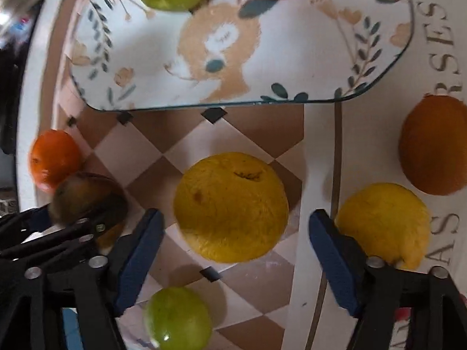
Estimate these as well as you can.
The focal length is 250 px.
Question: What's the minimum gripper opening that fits around the yellow citrus fruit at (231,210)?
Answer: 5.5 cm

Question: Quick check: how far is the yellow citrus fruit at (231,210) from the oval patterned plate at (326,43)?
Answer: 11.6 cm

Question: I'm trying to tell which is farther from the camera, the yellow citrus fruit at (231,210) or the oval patterned plate at (326,43).
Answer: the oval patterned plate

